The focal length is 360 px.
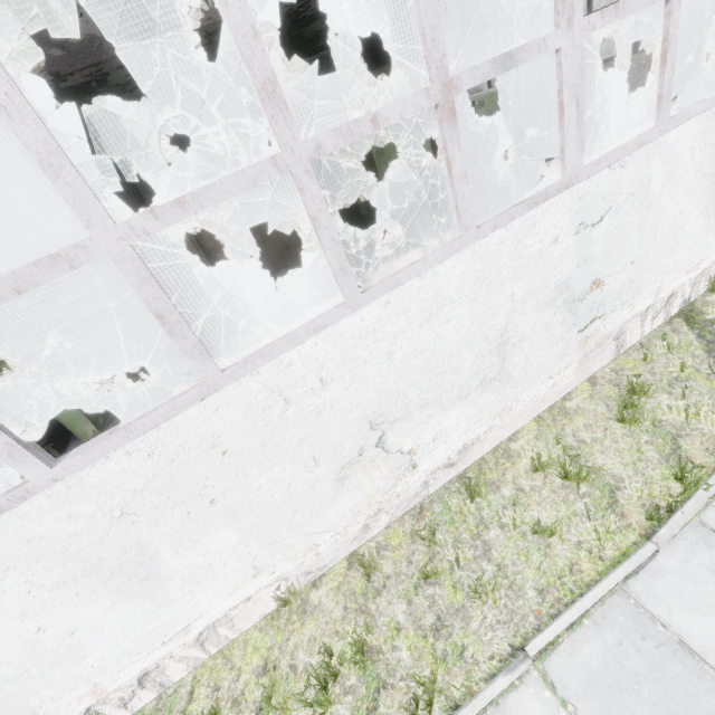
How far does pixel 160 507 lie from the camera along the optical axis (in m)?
2.96

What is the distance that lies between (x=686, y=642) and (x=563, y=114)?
4.50m

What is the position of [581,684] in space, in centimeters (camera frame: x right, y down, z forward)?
(173, 253, 277)

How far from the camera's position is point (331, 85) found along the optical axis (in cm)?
1834

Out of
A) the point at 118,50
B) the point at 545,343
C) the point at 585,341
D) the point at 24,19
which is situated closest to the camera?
the point at 545,343

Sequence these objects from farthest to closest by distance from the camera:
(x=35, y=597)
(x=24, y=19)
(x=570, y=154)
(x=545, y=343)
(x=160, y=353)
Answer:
(x=160, y=353), (x=24, y=19), (x=545, y=343), (x=570, y=154), (x=35, y=597)

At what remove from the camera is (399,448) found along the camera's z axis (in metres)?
3.94

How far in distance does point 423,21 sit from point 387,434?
340 cm

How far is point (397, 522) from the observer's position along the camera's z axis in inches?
171

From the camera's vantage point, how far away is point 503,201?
11.9m

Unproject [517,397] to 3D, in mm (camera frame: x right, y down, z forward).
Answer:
(2028, 502, 4523)

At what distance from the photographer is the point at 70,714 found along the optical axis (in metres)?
3.36

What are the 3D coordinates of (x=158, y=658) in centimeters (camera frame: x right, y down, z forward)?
(-199, 301, 357)

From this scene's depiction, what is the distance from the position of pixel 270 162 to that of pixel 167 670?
4914 mm

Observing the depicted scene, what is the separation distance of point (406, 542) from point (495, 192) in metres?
12.7

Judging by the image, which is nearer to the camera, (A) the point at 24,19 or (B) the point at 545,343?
(B) the point at 545,343

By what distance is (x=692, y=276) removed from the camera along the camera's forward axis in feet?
17.3

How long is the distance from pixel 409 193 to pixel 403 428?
31.7ft

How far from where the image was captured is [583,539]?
3.52 meters

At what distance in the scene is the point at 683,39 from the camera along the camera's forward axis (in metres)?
8.84

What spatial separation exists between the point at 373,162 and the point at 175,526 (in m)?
10.8

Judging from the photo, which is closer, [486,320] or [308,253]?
[486,320]

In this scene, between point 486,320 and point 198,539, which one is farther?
point 486,320
